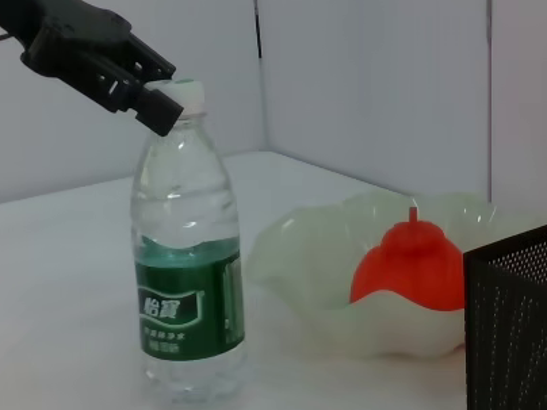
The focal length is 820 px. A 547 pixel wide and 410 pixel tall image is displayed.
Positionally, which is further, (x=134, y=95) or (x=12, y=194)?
(x=12, y=194)

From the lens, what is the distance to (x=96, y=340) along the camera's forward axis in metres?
0.58

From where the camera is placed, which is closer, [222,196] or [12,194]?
[222,196]

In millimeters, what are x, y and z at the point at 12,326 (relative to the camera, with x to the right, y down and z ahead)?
(-189, 88, 615)

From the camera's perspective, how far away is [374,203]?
651 mm

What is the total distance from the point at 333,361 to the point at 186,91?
19.9 centimetres

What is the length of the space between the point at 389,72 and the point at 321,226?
0.859 ft

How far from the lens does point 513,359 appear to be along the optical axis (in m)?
0.37

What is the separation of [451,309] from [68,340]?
0.872 ft

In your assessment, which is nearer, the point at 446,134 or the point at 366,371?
the point at 366,371

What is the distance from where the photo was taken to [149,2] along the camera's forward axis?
0.96 meters

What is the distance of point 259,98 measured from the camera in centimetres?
105.7

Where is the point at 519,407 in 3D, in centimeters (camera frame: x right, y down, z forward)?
(11.3, 9.3, 37.9)

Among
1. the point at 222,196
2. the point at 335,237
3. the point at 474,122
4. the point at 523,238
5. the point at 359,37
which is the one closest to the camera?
the point at 523,238

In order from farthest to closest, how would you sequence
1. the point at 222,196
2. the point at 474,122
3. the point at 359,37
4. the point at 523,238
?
the point at 359,37 → the point at 474,122 → the point at 222,196 → the point at 523,238

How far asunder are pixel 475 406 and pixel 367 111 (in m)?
0.51

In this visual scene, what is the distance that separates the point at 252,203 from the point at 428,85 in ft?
0.72

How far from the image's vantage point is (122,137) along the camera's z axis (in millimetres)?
986

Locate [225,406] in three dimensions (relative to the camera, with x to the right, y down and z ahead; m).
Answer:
(-0.027, 0.116, 0.479)

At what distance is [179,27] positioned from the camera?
0.98m

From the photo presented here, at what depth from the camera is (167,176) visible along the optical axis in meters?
0.44

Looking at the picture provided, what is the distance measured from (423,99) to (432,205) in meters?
0.18

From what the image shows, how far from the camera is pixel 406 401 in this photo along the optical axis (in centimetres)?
47.4
